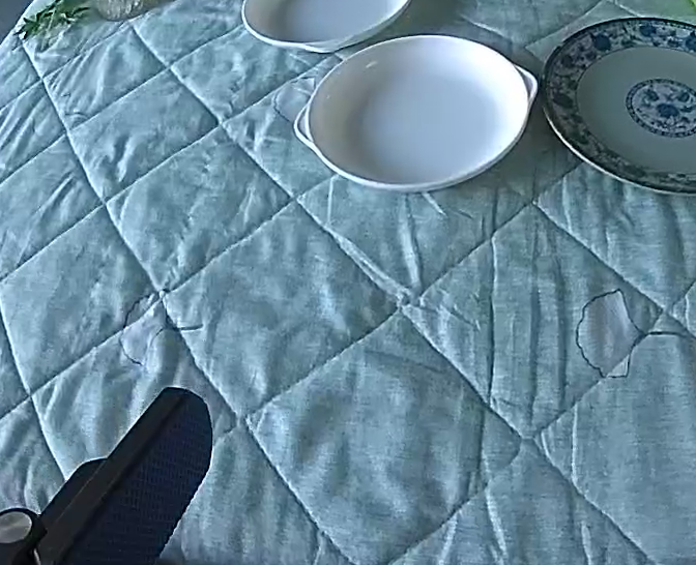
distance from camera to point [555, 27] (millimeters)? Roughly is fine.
about 456 millimetres
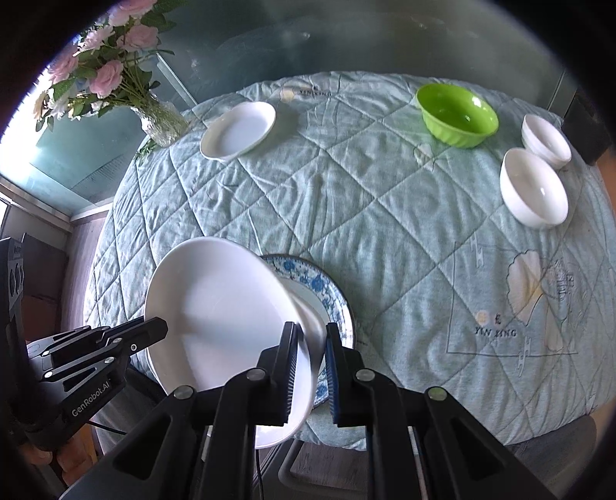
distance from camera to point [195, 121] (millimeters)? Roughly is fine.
about 426 millimetres
